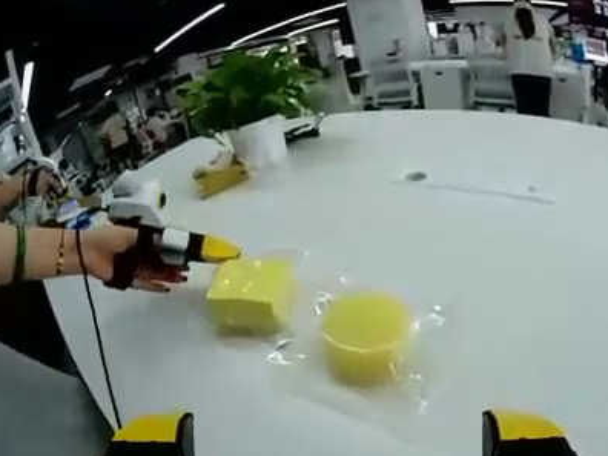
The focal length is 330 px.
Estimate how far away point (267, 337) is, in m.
0.339
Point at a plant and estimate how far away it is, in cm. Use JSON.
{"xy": [246, 83], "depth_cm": 66.0}
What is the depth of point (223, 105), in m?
0.683
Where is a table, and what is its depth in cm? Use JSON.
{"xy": [581, 280], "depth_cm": 29.0}
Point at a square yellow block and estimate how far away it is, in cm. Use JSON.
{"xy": [252, 292], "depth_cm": 33.3}
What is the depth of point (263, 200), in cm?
63.7
